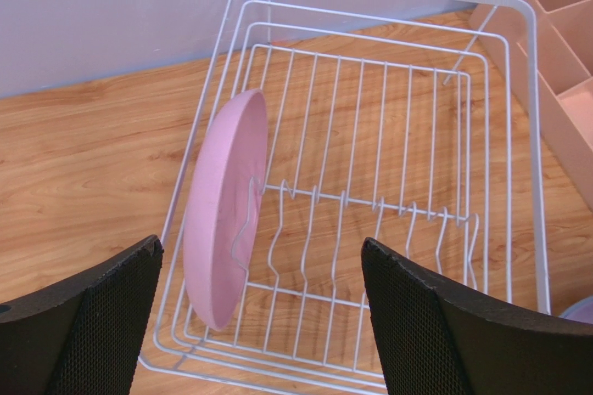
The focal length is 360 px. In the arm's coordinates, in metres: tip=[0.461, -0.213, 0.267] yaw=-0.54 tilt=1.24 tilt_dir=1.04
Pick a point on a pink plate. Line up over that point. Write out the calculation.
Pink plate: pixel (234, 128)
Where the gripper would land: (266, 300)
Error right in the image ≈ -0.019 m
Error up in the image ≈ 0.086 m
Image right, in the arm's axes = (cos(yaw), sin(yaw)) = (cos(-0.54), sin(-0.54)) = (0.858, -0.514)
Image up, in the arm's axes = (-sin(yaw), cos(yaw)) = (0.514, 0.858)
Move = error right · image right + error up · image up = -0.019 · (0.858, -0.514) + 0.086 · (0.514, 0.858) = (0.028, 0.084) m
New position = tip + move = (0.461, -0.213) + (0.028, 0.084) = (0.489, -0.129) m
Distance to move = √(0.028² + 0.084²) = 0.089 m
Lined up already (within 0.02 m)? 0.089 ≥ 0.02, so no
